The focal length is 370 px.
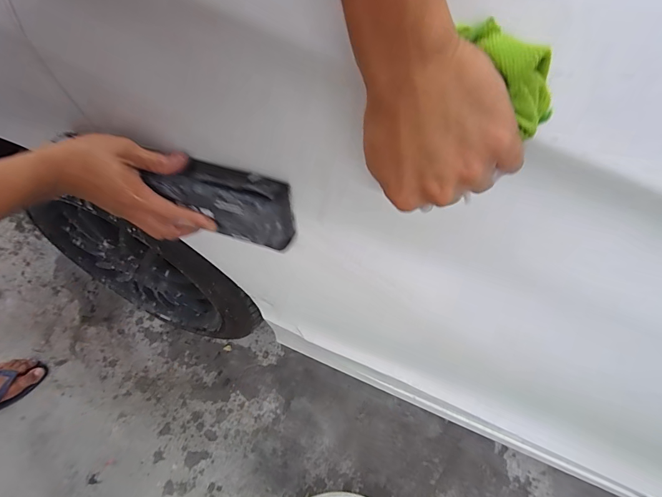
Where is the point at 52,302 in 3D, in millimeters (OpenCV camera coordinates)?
(-848, 164, 1132)

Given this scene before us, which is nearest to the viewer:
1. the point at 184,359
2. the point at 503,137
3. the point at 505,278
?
the point at 503,137

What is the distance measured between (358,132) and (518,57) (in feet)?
0.424

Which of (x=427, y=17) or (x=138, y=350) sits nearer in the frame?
(x=427, y=17)

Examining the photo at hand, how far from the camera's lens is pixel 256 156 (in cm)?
36.2

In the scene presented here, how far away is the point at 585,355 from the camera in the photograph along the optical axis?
15.47 inches

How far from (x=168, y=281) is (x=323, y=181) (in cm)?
59.2

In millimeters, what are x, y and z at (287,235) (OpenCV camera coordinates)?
(-47, -14, 398)

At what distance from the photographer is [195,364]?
1.037 m

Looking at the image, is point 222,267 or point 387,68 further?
point 222,267

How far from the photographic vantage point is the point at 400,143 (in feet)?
0.732

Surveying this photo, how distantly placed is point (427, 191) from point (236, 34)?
19.4 centimetres

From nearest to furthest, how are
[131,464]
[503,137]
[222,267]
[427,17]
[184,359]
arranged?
1. [427,17]
2. [503,137]
3. [222,267]
4. [131,464]
5. [184,359]

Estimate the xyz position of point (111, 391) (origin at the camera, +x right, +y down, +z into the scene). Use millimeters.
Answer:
(-586, 382, 993)

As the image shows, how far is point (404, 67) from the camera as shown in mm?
201

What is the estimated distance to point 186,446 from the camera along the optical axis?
92.6cm

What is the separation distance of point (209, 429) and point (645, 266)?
3.194ft

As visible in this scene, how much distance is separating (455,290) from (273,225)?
20.1cm

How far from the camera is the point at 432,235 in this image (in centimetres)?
35.1

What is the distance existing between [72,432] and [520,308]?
3.539ft

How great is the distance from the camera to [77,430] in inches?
36.60

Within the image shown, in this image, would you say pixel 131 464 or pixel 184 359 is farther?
pixel 184 359

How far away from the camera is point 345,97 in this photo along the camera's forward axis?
28.4 cm
